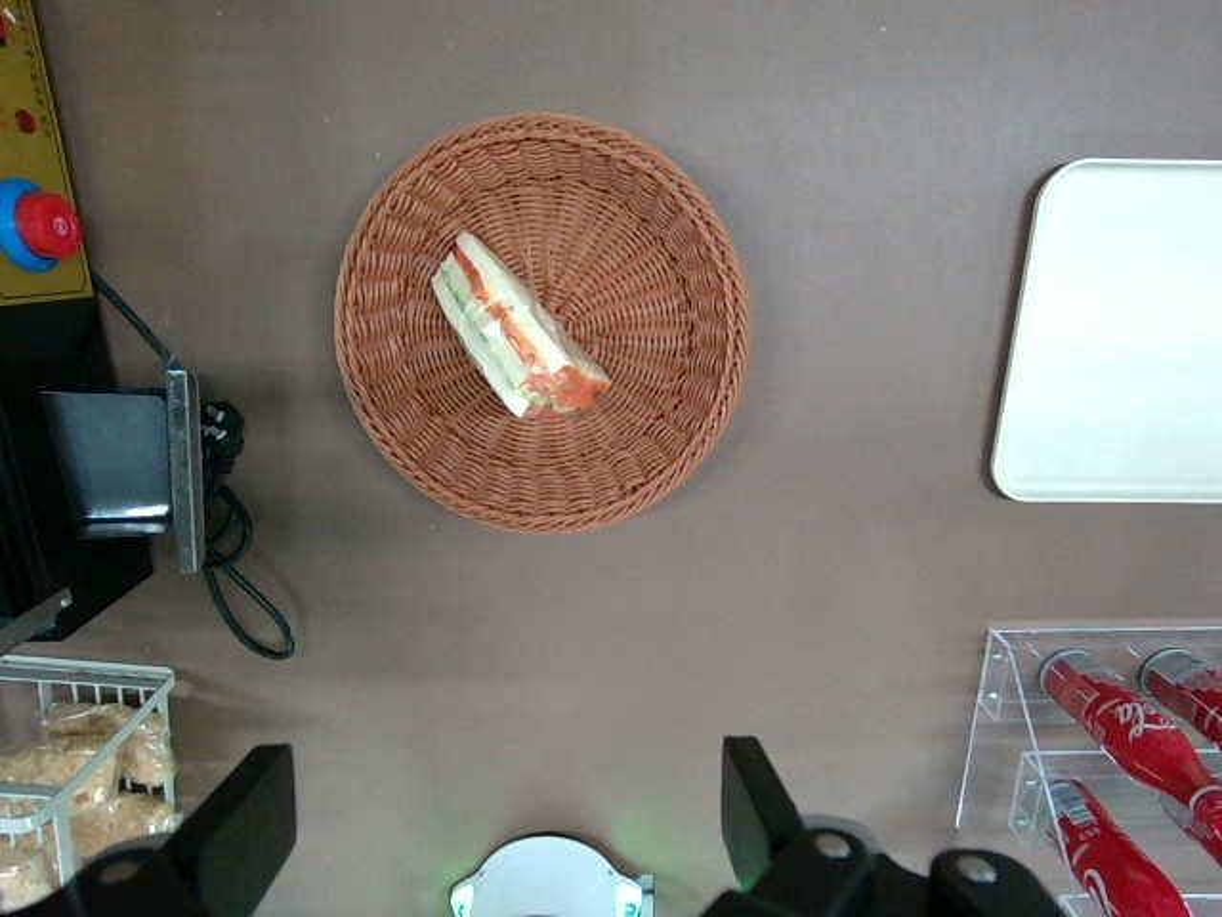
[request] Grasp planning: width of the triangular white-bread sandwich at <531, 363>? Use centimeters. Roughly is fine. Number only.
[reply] 6
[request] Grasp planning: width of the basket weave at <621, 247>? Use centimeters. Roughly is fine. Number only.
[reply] 29
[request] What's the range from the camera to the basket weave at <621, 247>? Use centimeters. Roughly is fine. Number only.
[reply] 54
